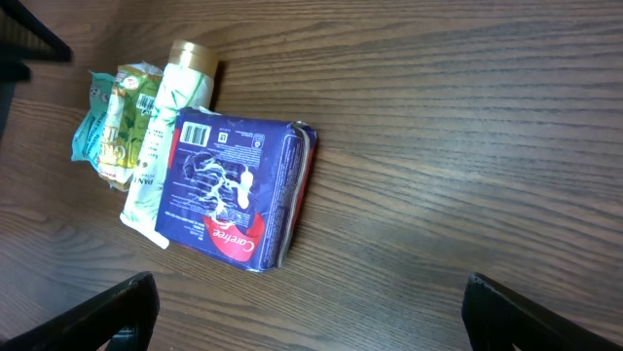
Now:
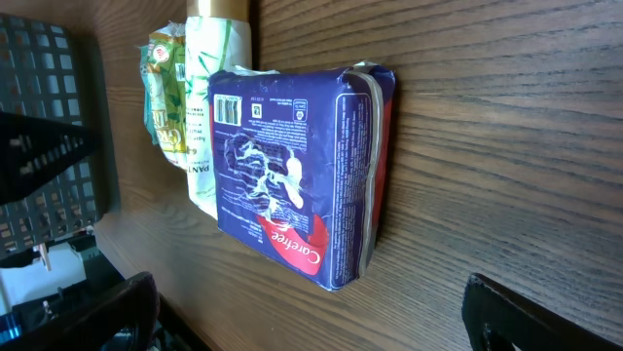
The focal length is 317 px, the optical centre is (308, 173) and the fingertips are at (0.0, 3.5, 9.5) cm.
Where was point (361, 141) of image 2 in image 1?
[295, 167]
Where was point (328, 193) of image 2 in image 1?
[269, 197]
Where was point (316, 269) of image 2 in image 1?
[249, 256]
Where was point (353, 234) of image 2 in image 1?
[280, 230]
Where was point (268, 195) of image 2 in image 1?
[218, 199]
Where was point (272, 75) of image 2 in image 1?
[235, 117]
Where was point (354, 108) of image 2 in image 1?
[295, 145]
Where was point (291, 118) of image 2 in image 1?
[250, 145]
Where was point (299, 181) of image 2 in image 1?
[249, 188]
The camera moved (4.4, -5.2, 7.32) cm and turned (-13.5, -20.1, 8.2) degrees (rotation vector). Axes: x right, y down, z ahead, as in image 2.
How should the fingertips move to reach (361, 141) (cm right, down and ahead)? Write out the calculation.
In image 1: (295, 167)
Lens distortion: small
With the camera's turn undone = (295, 167) rotated by (13.5, 20.1, -8.2) degrees = (405, 81)
Disparity in y = 81 - 141 = -60 px
Pixels from centre = 81 - 173 = -92 px
Depth = (focal length * move down - pixels from centre * move ahead) / disparity = (317 * (-5.2) - (-92) * 7.32) / (-60) = (-1648.4 - (-673.44)) / (-60) = -974.96 / (-60) = 16.2 cm
Right of the camera = (x - centre x) * depth / focal length = (361 - 308) * 16.2 / 317 = 2.7 cm
Down from the camera = (y - centre y) * depth / focal length = (141 - 173) * 16.2 / 317 = -1.6 cm
From the fingertips = (right, down, depth) - fingertips = (2.7, -1.6, 16.2) - (0.0, 3.5, 9.5) = (2.7, -5.1, 6.7) cm
Between the fingers? no
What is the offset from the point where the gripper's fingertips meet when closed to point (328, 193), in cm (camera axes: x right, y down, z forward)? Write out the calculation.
In image 1: (269, 197)
Lens distortion: small
With the camera's turn undone = (269, 197) rotated by (13.5, 20.1, -8.2) degrees = (380, 118)
Disparity in y = 118 - 193 = -75 px
Pixels from centre = 118 - 173 = -55 px
Depth = (focal length * move down - pixels from centre * move ahead) / disparity = (317 * (-5.2) - (-55) * 7.32) / (-75) = (-1648.4 - (-402.6)) / (-75) = -1245.8 / (-75) = 16.6 cm
Right of the camera = (x - centre x) * depth / focal length = (328 - 308) * 16.6 / 317 = 1.0 cm
Down from the camera = (y - centre y) * depth / focal length = (193 - 173) * 16.6 / 317 = 1.0 cm
From the fingertips = (right, down, depth) - fingertips = (1.0, 1.0, 16.6) - (0.0, 3.5, 9.5) = (1.0, -2.5, 7.1) cm
Between the fingers? no
